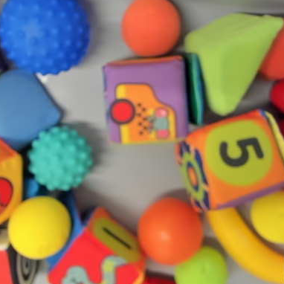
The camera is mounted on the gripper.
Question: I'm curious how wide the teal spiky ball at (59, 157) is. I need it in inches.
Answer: About 2.6 in.

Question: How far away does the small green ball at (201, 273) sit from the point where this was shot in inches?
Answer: About 16.3 in.

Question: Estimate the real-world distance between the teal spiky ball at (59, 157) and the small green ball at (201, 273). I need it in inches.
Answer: About 7.8 in.

